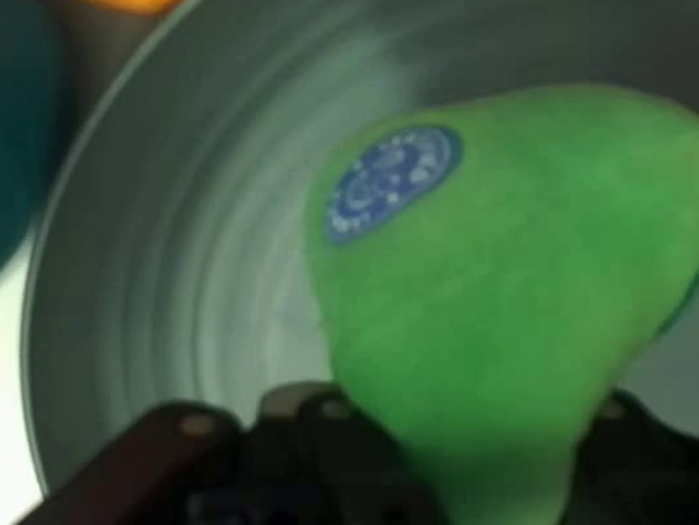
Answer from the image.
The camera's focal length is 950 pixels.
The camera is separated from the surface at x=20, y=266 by 0.24 meters.
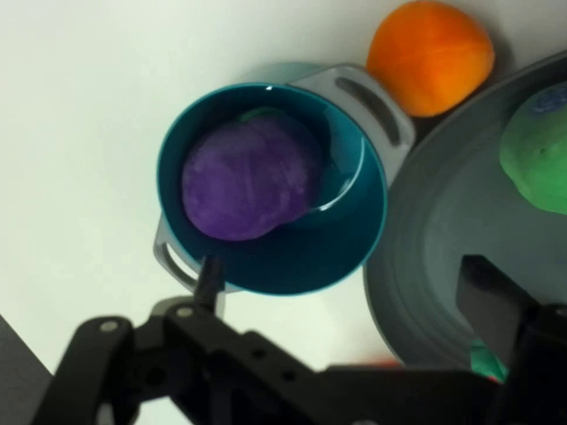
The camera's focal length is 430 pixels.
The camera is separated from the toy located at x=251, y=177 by 0.22 meters.
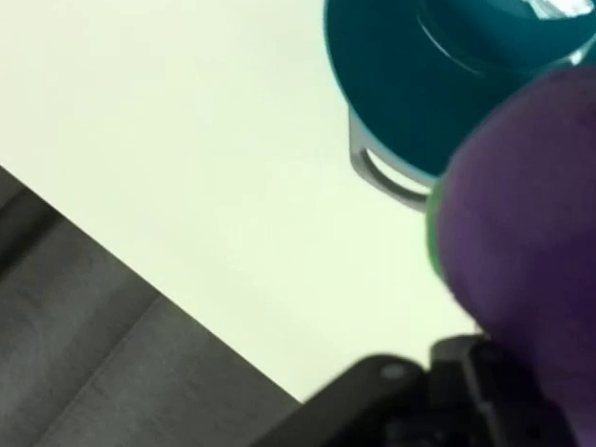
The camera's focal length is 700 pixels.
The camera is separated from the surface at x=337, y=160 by 0.40 meters.
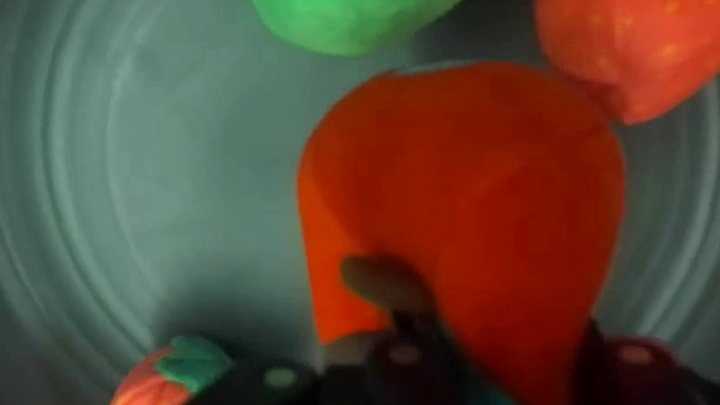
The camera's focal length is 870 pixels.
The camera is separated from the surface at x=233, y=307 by 0.27 meters.
